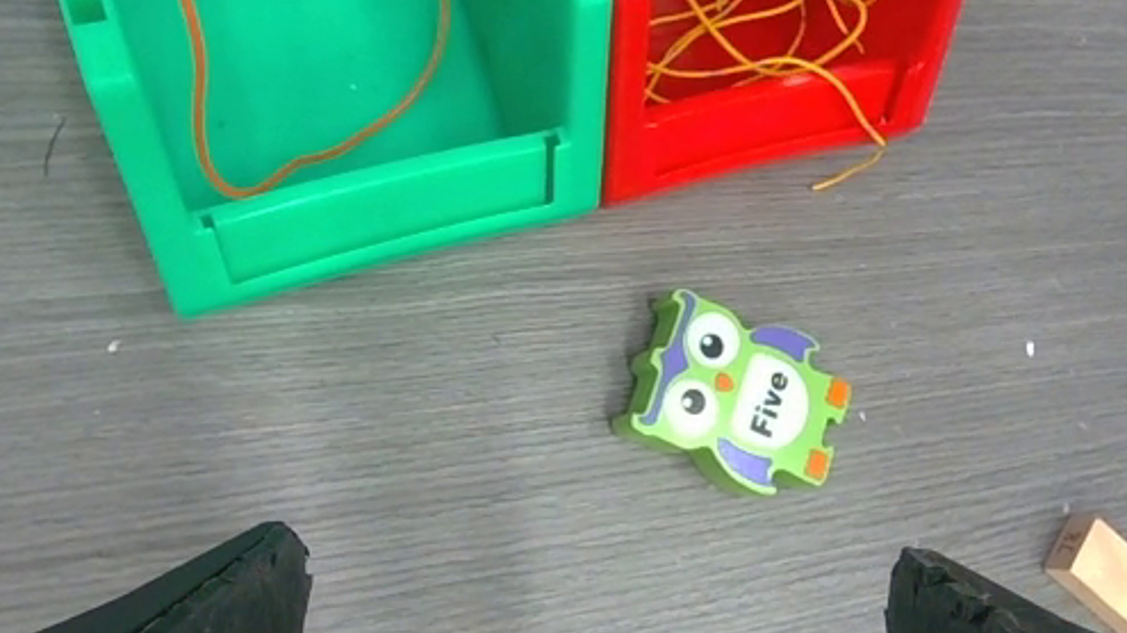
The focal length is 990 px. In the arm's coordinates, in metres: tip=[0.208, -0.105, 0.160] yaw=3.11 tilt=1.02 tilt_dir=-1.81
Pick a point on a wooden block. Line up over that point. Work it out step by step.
Wooden block: pixel (1121, 586)
Spot straight below the gripper: (434, 554)
Gap right in the picture ≈ 0.249 m
Gap up in the picture ≈ -0.011 m
Picture right, in the arm's axes = (cos(yaw), sin(yaw)) = (cos(3.11), sin(3.11)) = (-1.000, 0.032)
Picture up, in the arm's axes = (-sin(yaw), cos(yaw)) = (-0.032, -1.000)
Move = gap right × picture right + gap up × picture up = 0.249 × (-1.000, 0.032) + (-0.011) × (-0.032, -1.000) = (-0.249, 0.019) m
Target = tip + move = (0.208, -0.105) + (-0.249, 0.019) = (-0.041, -0.086) m
Length of the move = √((-0.249)² + 0.019²) = 0.250 m
Lined up already (within 0.02 m)? 0.250 ≥ 0.02, so no
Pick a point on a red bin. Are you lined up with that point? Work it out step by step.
Red bin: pixel (725, 128)
Spot straight below the gripper: (434, 554)
Gap right in the picture ≈ 0.070 m
Gap up in the picture ≈ 0.120 m
Picture right, in the arm's axes = (cos(yaw), sin(yaw)) = (cos(3.11), sin(3.11)) = (-1.000, 0.032)
Picture up, in the arm's axes = (-sin(yaw), cos(yaw)) = (-0.032, -1.000)
Move = gap right × picture right + gap up × picture up = 0.070 × (-1.000, 0.032) + 0.120 × (-0.032, -1.000) = (-0.074, -0.118) m
Target = tip + move = (0.208, -0.105) + (-0.074, -0.118) = (0.134, -0.223) m
Length of the move = √((-0.074)² + (-0.118)²) = 0.139 m
Lined up (within 0.02 m)? 0.139 ≥ 0.02, so no
